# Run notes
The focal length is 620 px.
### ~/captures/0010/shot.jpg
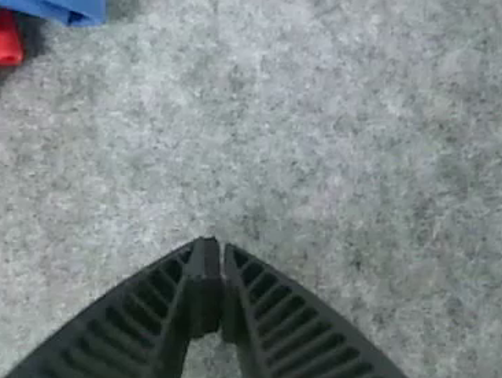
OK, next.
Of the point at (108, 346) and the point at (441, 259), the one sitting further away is the point at (441, 259).
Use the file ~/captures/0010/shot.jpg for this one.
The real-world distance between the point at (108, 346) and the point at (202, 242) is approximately 1.5 inches.
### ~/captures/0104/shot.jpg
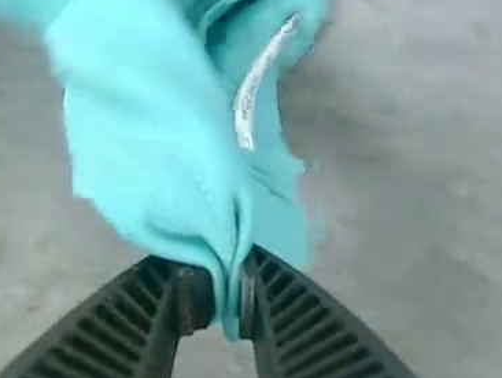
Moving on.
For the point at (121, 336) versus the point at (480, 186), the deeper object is the point at (480, 186).
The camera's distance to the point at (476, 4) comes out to 13.9 inches.
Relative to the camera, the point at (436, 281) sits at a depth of 13.4 inches.
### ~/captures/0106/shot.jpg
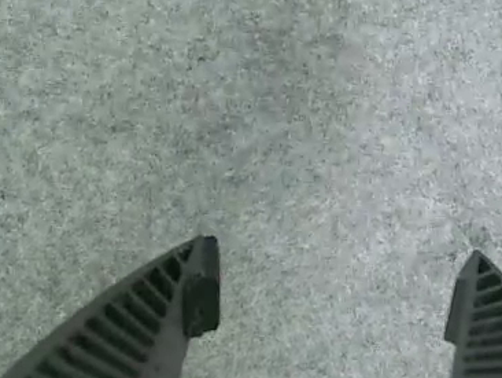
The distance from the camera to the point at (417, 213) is 12.7 inches.
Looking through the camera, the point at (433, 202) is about 12.8 inches away.
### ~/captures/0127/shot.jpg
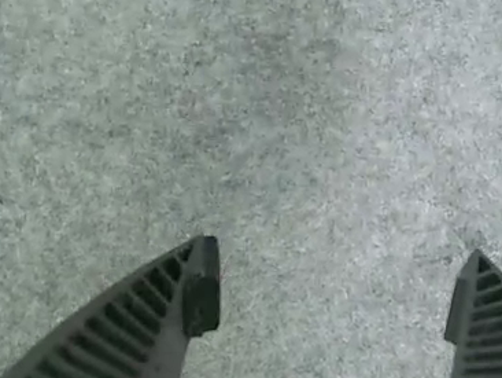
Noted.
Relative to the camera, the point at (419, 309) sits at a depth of 12.4 inches.
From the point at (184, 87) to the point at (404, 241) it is 5.4 inches.
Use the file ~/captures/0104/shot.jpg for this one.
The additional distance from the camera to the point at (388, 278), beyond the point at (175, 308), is 8.5 inches.
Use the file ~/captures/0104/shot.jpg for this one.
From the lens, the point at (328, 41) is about 13.1 inches away.
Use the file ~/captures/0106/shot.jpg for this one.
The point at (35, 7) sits 11.2 inches from the camera.
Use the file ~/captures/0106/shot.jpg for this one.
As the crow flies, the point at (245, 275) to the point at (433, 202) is 4.3 inches.
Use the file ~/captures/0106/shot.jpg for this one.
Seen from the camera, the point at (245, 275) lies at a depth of 11.6 inches.
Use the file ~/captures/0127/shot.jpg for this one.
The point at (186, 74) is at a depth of 11.9 inches.
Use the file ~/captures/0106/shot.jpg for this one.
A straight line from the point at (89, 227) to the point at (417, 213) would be 6.5 inches long.
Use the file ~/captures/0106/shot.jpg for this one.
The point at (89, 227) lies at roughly 11.0 inches from the camera.
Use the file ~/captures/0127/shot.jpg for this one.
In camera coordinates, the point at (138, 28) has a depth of 11.8 inches.
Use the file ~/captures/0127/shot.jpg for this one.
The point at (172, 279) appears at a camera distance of 4.7 inches.
